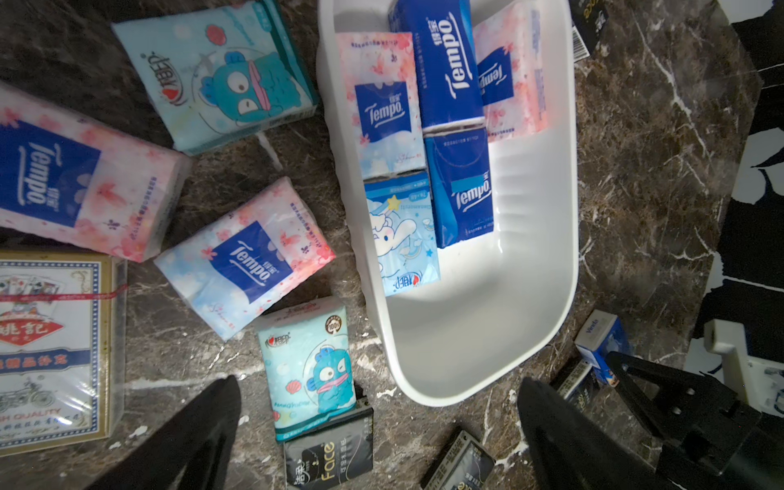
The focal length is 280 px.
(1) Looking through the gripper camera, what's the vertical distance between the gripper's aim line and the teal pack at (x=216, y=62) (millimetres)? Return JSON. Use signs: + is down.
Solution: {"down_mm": -99}
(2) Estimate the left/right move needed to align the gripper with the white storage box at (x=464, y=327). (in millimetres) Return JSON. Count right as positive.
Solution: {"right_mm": 67}
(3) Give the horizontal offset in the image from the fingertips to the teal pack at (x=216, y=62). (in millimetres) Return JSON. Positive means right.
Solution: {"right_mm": -79}
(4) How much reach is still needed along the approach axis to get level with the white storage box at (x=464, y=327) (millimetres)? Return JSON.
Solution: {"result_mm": 114}
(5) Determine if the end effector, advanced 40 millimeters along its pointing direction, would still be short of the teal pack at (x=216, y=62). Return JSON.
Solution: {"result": true}
